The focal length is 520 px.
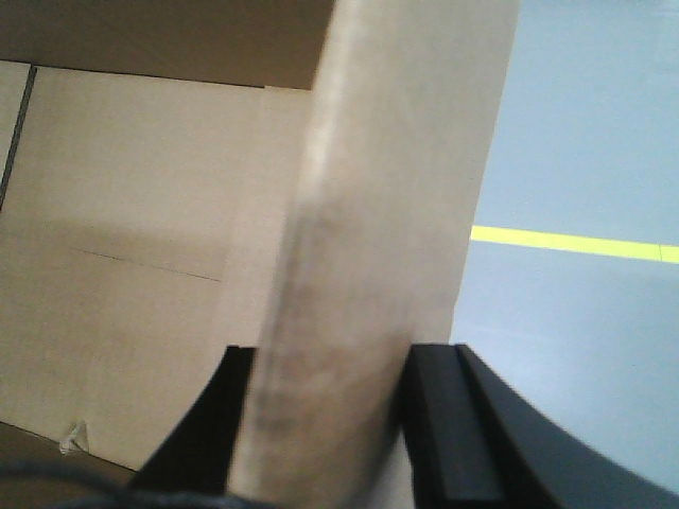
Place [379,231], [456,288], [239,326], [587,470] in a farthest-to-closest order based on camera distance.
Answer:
1. [239,326]
2. [456,288]
3. [379,231]
4. [587,470]

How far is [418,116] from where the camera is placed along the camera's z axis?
4.17 inches

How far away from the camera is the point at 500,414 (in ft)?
0.270

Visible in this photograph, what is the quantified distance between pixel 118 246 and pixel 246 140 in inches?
4.79

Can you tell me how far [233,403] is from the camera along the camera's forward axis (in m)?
0.094

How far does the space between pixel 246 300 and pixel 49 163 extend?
7.80 inches

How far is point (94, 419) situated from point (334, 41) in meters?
0.361

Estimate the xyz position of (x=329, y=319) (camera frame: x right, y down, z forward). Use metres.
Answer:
(-0.001, 0.012, 0.075)

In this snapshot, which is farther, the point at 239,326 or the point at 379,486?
the point at 239,326

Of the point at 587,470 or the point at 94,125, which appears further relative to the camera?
the point at 94,125

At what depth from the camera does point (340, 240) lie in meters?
0.077

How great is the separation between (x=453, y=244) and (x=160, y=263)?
0.251m

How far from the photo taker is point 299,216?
72 mm

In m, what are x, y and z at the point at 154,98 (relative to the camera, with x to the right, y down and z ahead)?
(-0.135, -0.102, 0.383)

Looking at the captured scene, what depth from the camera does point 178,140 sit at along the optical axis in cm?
37.3

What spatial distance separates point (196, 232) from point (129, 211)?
0.058m

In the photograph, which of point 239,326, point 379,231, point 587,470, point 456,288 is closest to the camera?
point 587,470

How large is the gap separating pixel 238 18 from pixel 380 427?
22.5cm

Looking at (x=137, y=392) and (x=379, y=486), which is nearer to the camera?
(x=379, y=486)

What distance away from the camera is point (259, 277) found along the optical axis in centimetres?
34.0

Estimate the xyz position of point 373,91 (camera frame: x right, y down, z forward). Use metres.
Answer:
(0.005, -0.023, 0.082)

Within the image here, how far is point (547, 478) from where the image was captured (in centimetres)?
6.5

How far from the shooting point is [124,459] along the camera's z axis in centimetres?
34.8
